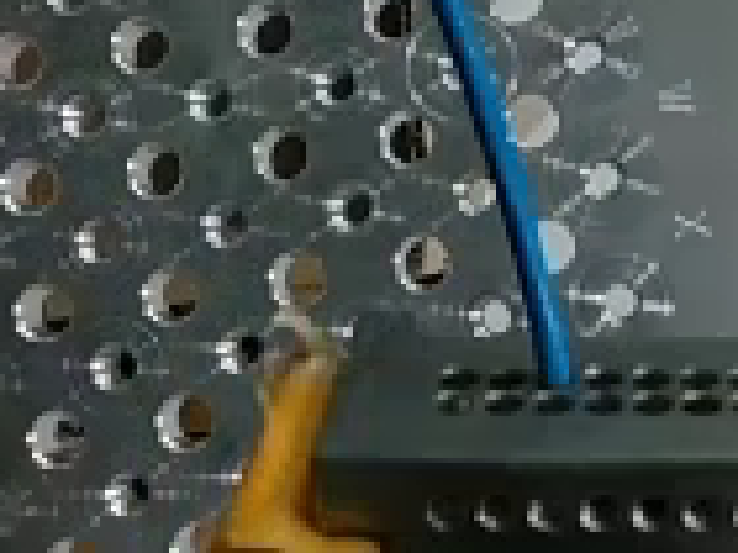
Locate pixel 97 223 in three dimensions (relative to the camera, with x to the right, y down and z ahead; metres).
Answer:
(-0.043, -0.009, 0.259)

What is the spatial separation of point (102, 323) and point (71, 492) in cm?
2.7

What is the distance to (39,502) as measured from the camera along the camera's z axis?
0.26 meters

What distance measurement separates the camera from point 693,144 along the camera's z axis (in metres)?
0.24

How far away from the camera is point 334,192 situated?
25.4cm

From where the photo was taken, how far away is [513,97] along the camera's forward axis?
249 millimetres

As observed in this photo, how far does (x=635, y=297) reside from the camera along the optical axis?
0.809 ft

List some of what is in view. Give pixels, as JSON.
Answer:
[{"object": "black rectangular connector", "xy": [587, 413]}]

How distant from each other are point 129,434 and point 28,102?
5.5 centimetres

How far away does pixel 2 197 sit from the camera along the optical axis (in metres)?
0.26

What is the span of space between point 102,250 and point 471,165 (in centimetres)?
6.0

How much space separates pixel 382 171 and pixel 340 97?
0.54 inches

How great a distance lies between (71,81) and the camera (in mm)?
260

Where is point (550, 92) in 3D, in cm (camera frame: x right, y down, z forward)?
(2.9, -2.9, 24.8)

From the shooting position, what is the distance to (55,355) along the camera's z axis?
0.26 m
